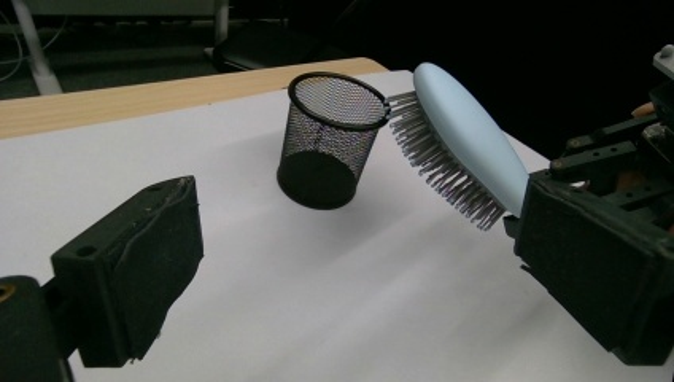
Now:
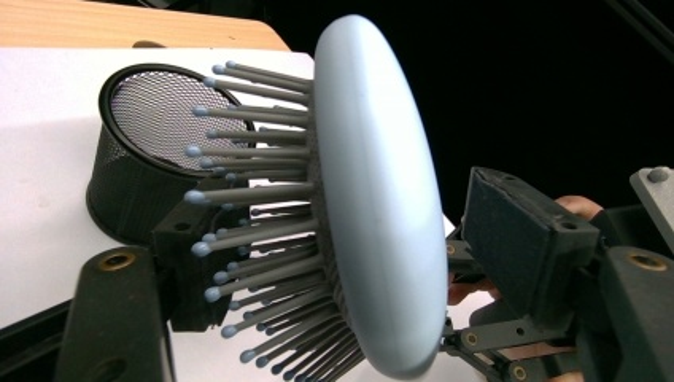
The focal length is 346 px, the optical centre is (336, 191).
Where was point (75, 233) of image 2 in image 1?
[276, 201]
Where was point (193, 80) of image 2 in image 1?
[337, 79]
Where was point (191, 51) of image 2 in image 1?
hidden
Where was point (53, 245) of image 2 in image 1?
[265, 208]
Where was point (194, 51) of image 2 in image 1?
hidden
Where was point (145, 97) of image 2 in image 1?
[309, 97]
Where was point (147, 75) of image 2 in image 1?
[309, 80]
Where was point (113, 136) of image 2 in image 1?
[301, 111]
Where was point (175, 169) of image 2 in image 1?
[343, 125]
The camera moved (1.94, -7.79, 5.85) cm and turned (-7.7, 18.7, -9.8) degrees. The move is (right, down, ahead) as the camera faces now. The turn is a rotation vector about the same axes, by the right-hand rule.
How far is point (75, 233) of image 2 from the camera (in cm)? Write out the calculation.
Match in image 1: (276, 201)
Lens distortion: small
Without the rotation = (276, 201) rotated by (7.7, -18.7, 9.8) degrees = (151, 130)
Parallax in y = 130 - 233 = -103 px
Pixels from centre = 130 - 191 = -61 px
Depth = (focal length * move down - pixels from centre * move ahead) / parallax = (346 * (-7.79) - (-61) * 5.85) / (-103) = (-2695.34 - (-356.85)) / (-103) = -2338.49 / (-103) = 22.7 cm
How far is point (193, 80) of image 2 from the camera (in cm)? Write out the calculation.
Match in image 1: (337, 79)
Lens distortion: small
Without the rotation = (337, 79) rotated by (7.7, -18.7, 9.8) degrees = (243, 10)
Parallax in y = 10 - 80 = -70 px
Pixels from centre = 10 - 191 = -181 px
Depth = (focal length * move down - pixels from centre * move ahead) / parallax = (346 * (-7.79) - (-181) * 5.85) / (-70) = (-2695.34 - (-1058.85)) / (-70) = -1636.49 / (-70) = 23.4 cm
